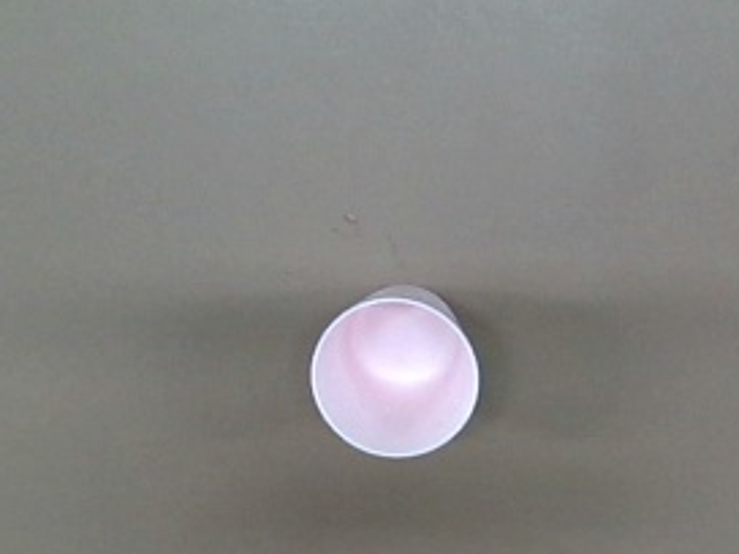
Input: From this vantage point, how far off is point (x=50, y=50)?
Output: The camera is 55.0cm from point (x=50, y=50).
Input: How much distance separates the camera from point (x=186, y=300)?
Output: The depth is 57.0cm.
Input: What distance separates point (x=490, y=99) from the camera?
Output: That's 53.8cm.
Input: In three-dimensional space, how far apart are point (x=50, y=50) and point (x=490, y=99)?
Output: Looks like 21.4cm.
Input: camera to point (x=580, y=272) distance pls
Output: Point (x=580, y=272) sits about 55.1cm away.
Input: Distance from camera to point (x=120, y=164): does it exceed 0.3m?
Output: Yes
